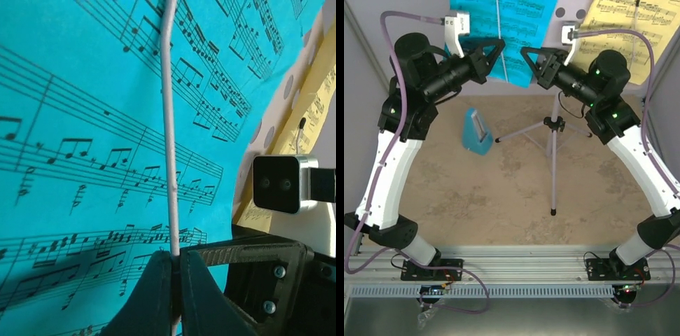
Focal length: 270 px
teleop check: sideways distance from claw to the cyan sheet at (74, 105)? 23 millimetres left
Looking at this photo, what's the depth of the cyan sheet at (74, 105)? 62 millimetres
